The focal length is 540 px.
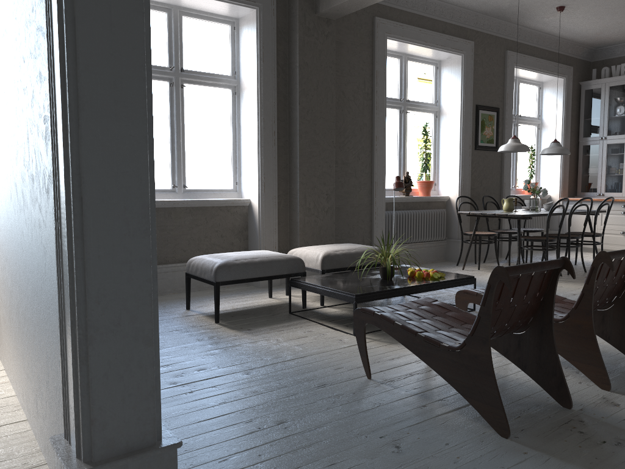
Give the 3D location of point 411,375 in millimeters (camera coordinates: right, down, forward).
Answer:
(419, 776, 2983)

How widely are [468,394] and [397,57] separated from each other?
18.1ft

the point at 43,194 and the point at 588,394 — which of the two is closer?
the point at 43,194

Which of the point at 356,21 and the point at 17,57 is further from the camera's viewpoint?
the point at 356,21

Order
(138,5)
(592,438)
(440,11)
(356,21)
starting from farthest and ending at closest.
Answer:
(440,11)
(356,21)
(592,438)
(138,5)

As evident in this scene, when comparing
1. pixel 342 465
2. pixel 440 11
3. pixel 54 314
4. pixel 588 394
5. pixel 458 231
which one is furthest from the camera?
pixel 458 231

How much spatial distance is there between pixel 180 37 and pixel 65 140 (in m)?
4.33

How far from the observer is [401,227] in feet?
22.6

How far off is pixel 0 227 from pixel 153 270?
5.97 ft

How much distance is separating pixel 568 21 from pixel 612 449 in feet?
22.4

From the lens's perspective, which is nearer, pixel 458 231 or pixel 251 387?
pixel 251 387

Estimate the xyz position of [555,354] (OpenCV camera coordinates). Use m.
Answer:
(1.05, 0.57, 2.57)

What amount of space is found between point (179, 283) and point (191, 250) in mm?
346

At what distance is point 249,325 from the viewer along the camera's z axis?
4048mm

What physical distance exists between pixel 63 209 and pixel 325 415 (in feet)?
4.96

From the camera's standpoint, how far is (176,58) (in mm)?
5237

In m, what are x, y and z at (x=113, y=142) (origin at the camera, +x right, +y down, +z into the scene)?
(-0.58, -0.24, 1.40)

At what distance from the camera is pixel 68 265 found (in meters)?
1.41

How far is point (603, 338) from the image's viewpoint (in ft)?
10.7

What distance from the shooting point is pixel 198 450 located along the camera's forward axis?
2.13 metres

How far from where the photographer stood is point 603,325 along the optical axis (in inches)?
128

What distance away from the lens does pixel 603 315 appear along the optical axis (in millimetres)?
3244

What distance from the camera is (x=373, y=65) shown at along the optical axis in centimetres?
627
